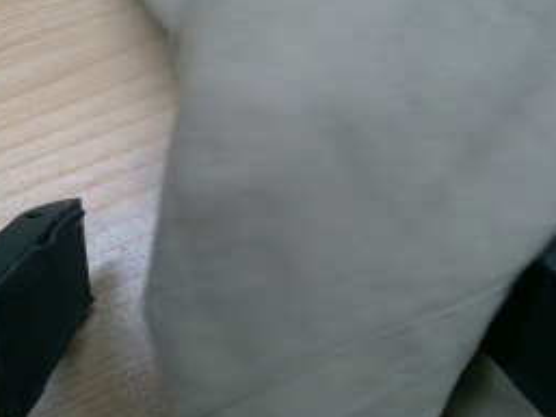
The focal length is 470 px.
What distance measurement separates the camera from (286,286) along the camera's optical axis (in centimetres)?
8.9

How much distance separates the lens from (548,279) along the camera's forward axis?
3.06 inches

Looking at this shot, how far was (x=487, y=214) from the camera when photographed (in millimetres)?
94

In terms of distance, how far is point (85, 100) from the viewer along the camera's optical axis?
0.403ft

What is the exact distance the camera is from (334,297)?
0.089 m

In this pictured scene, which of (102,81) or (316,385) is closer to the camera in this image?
(316,385)

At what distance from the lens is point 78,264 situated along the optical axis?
0.270 feet

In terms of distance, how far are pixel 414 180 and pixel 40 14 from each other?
0.120 meters

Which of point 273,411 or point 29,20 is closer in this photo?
point 273,411

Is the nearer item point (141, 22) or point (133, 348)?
point (133, 348)

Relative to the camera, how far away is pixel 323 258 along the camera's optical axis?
3.61 inches

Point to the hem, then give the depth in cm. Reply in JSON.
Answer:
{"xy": [327, 402], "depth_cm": 8.3}

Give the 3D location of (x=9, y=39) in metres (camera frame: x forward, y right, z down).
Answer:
(0.130, -0.080, -0.050)

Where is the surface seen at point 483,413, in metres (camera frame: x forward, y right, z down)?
(0.089, 0.037, 0.037)

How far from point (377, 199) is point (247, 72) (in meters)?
0.039

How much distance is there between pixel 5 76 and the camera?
4.86 inches

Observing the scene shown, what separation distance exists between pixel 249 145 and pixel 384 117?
0.097 ft

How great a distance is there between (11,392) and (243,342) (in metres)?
0.038
